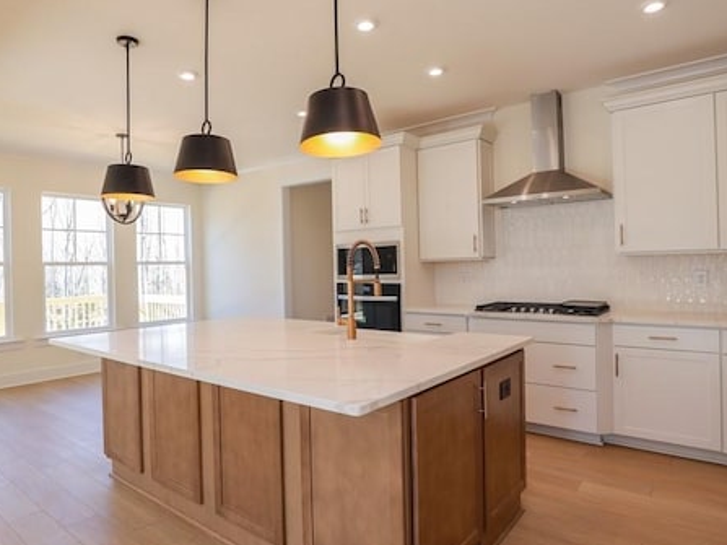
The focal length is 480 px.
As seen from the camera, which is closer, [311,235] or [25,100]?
[25,100]

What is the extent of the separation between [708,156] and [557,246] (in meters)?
1.18

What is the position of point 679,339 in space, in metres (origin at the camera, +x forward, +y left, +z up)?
(3.26, -1.99, -0.42)

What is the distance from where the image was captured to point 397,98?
3.93 metres

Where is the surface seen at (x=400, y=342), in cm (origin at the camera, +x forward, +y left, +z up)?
(243, -18, -35)

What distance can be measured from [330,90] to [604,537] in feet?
7.71

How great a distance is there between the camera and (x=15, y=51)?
109 inches

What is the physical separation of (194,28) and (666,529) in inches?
139

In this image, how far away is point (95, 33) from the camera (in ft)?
8.62

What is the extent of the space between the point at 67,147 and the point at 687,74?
223 inches

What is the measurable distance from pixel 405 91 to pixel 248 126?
162cm

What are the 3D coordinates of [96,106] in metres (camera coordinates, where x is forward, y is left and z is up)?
(3.81, 2.20, 1.37)

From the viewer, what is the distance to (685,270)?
3701 mm

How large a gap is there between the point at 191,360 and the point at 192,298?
5.29 meters

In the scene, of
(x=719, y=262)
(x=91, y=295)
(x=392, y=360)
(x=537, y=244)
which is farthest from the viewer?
(x=91, y=295)

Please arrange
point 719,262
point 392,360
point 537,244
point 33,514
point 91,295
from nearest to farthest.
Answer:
point 392,360
point 33,514
point 719,262
point 537,244
point 91,295

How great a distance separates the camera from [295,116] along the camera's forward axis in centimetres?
430

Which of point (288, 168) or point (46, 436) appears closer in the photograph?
point (46, 436)

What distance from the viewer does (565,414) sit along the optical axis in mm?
3597

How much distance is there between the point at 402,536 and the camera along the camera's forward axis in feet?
5.39

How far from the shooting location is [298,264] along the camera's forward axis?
640cm

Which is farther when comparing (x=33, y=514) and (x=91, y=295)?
(x=91, y=295)

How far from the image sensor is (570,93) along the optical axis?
13.1 ft
